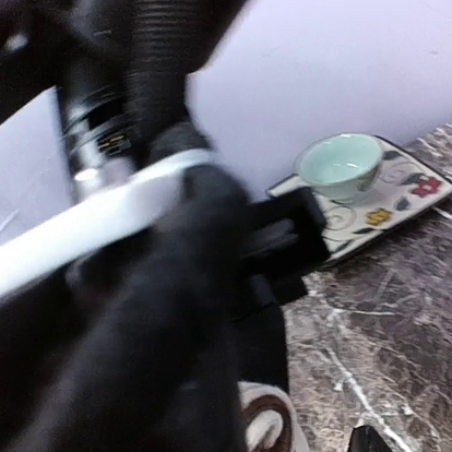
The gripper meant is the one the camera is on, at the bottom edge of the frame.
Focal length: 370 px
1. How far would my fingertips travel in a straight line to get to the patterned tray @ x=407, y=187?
The fingertips are 44.9 cm from the patterned tray @ x=407, y=187.
